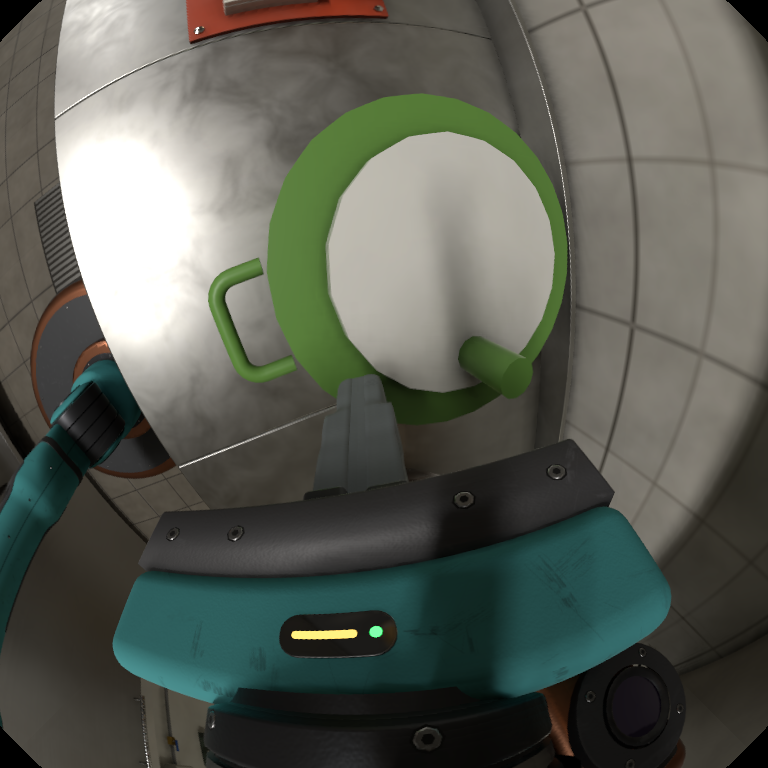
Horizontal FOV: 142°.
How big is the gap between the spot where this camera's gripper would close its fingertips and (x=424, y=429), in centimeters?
28.7

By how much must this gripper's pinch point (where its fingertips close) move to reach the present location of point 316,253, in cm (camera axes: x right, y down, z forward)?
(-2.6, -7.4, 0.0)

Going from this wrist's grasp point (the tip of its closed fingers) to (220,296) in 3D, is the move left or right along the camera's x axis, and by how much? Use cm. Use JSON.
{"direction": "left", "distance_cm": 7.7}

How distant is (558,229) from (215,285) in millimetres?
247

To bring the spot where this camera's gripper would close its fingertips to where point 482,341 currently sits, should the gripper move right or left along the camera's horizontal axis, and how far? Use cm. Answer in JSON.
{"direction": "right", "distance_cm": 7.2}

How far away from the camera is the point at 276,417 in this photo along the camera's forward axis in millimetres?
338

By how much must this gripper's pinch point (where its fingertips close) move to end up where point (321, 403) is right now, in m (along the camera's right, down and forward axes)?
(-0.062, 0.017, 0.200)

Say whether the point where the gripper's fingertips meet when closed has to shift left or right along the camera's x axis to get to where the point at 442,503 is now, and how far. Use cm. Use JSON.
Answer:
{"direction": "right", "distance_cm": 2.2}

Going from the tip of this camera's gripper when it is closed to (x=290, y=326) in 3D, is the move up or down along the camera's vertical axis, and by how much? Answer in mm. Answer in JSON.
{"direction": "up", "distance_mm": 37}

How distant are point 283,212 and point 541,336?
0.215 meters

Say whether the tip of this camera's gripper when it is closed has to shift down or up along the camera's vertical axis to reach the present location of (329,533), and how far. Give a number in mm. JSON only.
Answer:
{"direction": "down", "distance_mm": 25}

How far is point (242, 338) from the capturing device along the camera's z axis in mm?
290

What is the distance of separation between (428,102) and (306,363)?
179 mm

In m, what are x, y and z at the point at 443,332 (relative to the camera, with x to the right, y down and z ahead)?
(0.037, -0.032, 0.188)

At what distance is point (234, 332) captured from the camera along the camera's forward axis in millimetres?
156

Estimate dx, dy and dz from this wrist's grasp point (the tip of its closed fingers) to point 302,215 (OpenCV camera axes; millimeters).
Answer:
(-32, -92, -12)

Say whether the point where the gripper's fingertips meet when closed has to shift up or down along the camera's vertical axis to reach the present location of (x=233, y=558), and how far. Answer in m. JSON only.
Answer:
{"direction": "down", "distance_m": 0.032}

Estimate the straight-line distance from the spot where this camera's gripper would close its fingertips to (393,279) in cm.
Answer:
6.5

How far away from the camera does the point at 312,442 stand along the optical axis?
36.8 cm

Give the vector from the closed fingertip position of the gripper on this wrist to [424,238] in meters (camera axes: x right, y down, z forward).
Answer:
(0.033, -0.086, 0.007)
